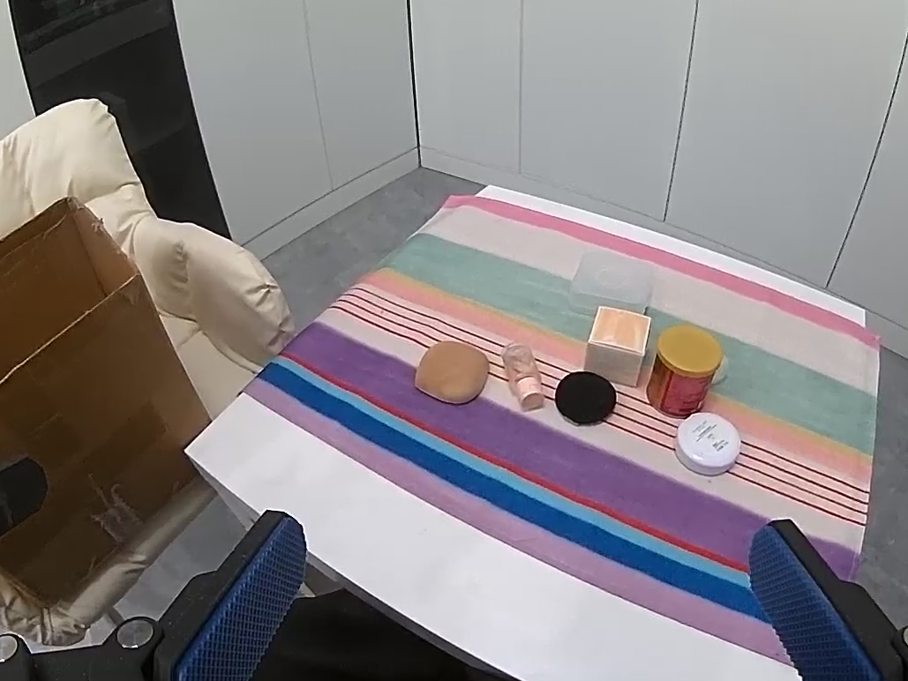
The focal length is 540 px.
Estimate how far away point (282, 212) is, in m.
1.412
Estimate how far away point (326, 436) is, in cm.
44.5
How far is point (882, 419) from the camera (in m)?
1.044
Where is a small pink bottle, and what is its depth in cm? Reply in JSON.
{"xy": [523, 377], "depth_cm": 48.7}
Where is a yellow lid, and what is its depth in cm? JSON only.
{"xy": [689, 346], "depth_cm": 44.2}
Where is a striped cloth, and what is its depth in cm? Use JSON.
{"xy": [432, 461], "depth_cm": 43.1}
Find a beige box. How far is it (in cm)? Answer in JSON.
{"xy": [619, 345], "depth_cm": 46.5}
